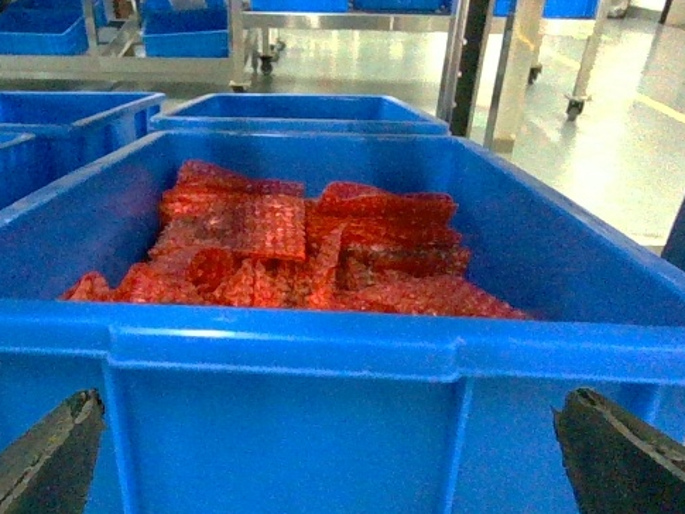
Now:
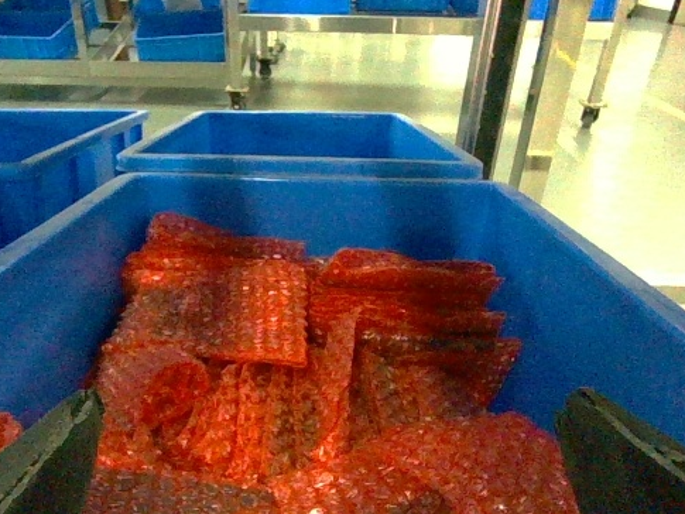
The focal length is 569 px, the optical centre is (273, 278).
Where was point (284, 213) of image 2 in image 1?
[287, 163]
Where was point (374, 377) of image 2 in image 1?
[357, 274]
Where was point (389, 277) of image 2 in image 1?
[369, 204]
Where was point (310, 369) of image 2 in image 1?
[307, 266]
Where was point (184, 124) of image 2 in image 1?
[199, 102]
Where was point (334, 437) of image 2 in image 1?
[323, 291]
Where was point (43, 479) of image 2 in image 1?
on the gripper
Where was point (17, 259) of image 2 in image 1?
[95, 171]
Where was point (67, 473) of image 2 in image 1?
on the gripper
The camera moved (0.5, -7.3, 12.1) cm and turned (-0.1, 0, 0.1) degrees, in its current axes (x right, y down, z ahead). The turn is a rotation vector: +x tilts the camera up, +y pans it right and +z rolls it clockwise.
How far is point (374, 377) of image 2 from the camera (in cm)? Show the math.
Match in image 1: (357, 274)
Lens distortion: small
With the camera's turn undone = (357, 274) rotated by (0.1, 0, -0.1) degrees = (357, 273)
Shift in y = 273 − 377 = -104 px
Pixels from centre = 273 − 278 = -5 px
Depth = (focal length × move down − pixels from centre × move ahead) ÷ shift = (569 × (-7.3) − (-5) × 12.1) ÷ (-104) = (-4153.7 − (-60.5)) ÷ (-104) = -4093.2 ÷ (-104) = 39.4 cm
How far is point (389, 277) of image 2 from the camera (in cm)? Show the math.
Match in image 1: (369, 204)
Lens distortion: small
With the camera's turn undone = (369, 204) rotated by (0.1, 0, -0.1) degrees = (369, 203)
Shift in y = 203 − 277 = -74 px
Pixels from centre = 203 − 278 = -75 px
Depth = (focal length × move down − pixels from centre × move ahead) ÷ shift = (569 × (-7.3) − (-75) × 12.1) ÷ (-74) = (-4153.7 − (-907.5)) ÷ (-74) = -3246.2 ÷ (-74) = 43.9 cm
